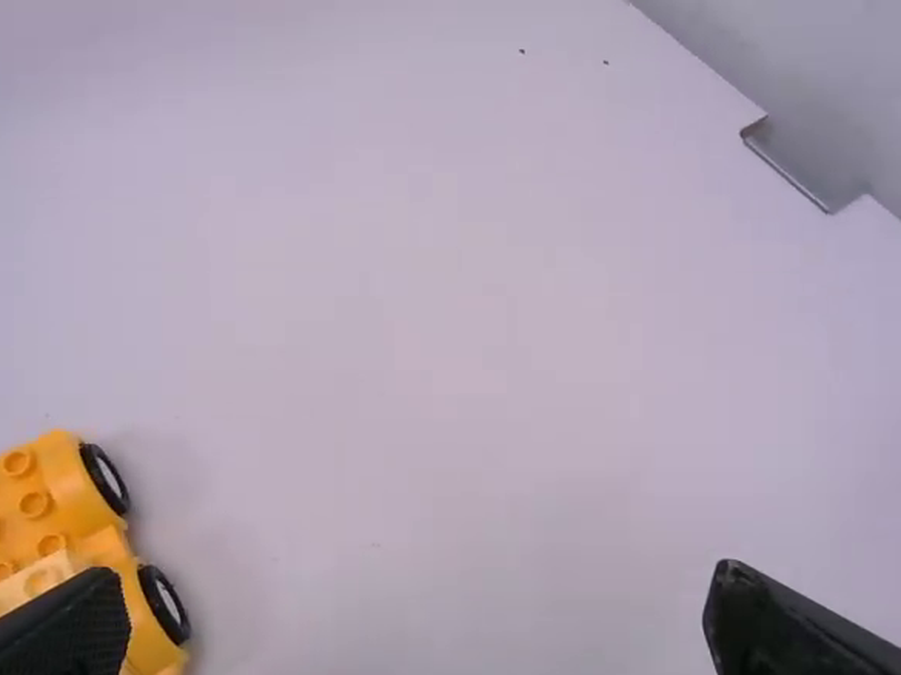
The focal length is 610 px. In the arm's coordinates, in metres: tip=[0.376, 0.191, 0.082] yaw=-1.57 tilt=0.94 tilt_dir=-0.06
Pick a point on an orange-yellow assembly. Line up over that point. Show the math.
Orange-yellow assembly: pixel (16, 524)
Where the gripper would land: (388, 648)
Gap right in the image ≈ -0.114 m
Gap up in the image ≈ 0.032 m
Image right, in the arm's axes = (cos(yaw), sin(yaw)) = (cos(-1.57), sin(-1.57)) = (0.001, -1.000)
Image up, in the arm's axes = (-sin(yaw), cos(yaw)) = (1.000, 0.001)
Move = gap right × image right + gap up × image up = -0.114 × (0.001, -1.000) + 0.032 × (1.000, 0.001) = (0.032, 0.114) m
Goal = tip + move = (0.376, 0.191) + (0.032, 0.114) = (0.408, 0.305) m
Distance to move = √(0.032² + 0.114²) = 0.118 m
Lined up already (within 0.02 m)? 0.118 ≥ 0.02, so no
